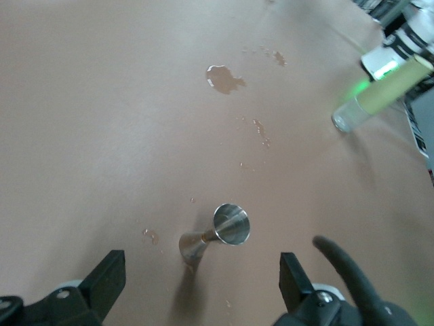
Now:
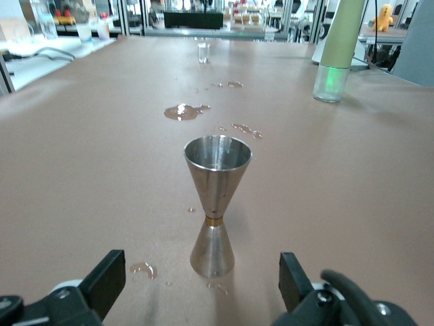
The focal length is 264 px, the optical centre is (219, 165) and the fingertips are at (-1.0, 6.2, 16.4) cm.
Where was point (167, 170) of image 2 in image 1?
[187, 152]
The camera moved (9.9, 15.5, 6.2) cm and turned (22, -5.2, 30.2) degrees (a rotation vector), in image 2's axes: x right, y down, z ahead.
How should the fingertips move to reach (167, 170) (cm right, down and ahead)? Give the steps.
Match in image 1: (187, 152)
Lens distortion: small
With the camera's turn undone = (187, 152) rotated by (-22, 5.2, -30.2) degrees = (234, 265)
Parallax in y = 265 - 170 = 95 px
Pixels from centre = 265 - 165 = 100 px
Depth = (focal length · move down - pixels from centre · move ahead) / parallax = (264 · 15.5 - 100 · 6.2) / 95 = (4092 - 620) / 95 = 3472 / 95 = 36.5 cm
Right of the camera = (x - centre x) · depth / focal length = (167 - 219) · 36.5 / 264 = -7.2 cm
Down from the camera = (y - centre y) · depth / focal length = (170 - 165) · 36.5 / 264 = 0.7 cm
From the fingertips = (right, down, depth) - fingertips = (-7.2, 0.7, 36.5) - (-1.0, 6.2, 16.4) = (-6.2, -5.5, 20.1) cm
Would the fingertips close on that exact spot? no
